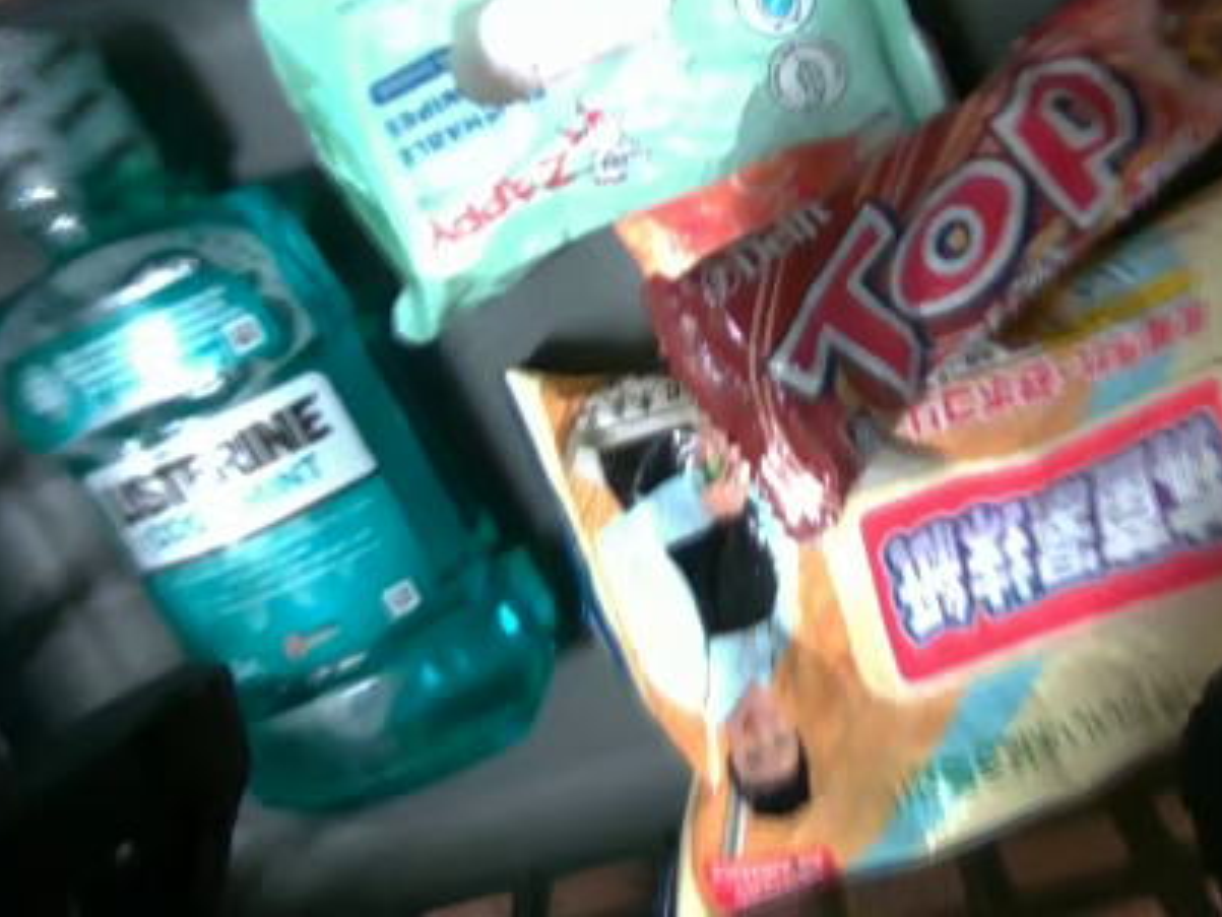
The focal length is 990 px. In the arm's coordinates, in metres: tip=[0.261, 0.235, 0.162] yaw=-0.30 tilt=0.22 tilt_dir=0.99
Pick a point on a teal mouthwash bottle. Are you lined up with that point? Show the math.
Teal mouthwash bottle: at (184, 373)
Going straight down, the gripper lands at: (669, 413)
Gap right in the picture ≈ -0.094 m
Gap up in the picture ≈ 0.007 m
Picture right, in the arm's axes = (cos(yaw), sin(yaw)) = (cos(-0.30), sin(-0.30)) = (0.955, -0.296)
Picture up, in the arm's axes = (-sin(yaw), cos(yaw)) = (0.296, 0.955)
Move = gap right × picture right + gap up × picture up = -0.094 × (0.955, -0.296) + 0.007 × (0.296, 0.955) = (-0.088, 0.035) m
Target = tip + move = (0.261, 0.235) + (-0.088, 0.035) = (0.173, 0.270) m
Distance to move = √((-0.088)² + 0.035²) = 0.095 m
Lined up (within 0.02 m)? 0.095 ≥ 0.02, so no
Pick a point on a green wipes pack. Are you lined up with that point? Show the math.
Green wipes pack: at (629, 28)
Going straight down, the gripper lands at: (669, 413)
Gap right in the picture ≈ -0.008 m
Gap up in the picture ≈ 0.072 m
Picture right, in the arm's axes = (cos(yaw), sin(yaw)) = (cos(-0.30), sin(-0.30)) = (0.955, -0.296)
Picture up, in the arm's axes = (-sin(yaw), cos(yaw)) = (0.296, 0.955)
Move = gap right × picture right + gap up × picture up = -0.008 × (0.955, -0.296) + 0.072 × (0.296, 0.955) = (0.014, 0.071) m
Target = tip + move = (0.261, 0.235) + (0.014, 0.071) = (0.275, 0.306) m
Distance to move = √(0.014² + 0.071²) = 0.072 m
Lined up (within 0.02 m)? 0.072 ≥ 0.02, so no
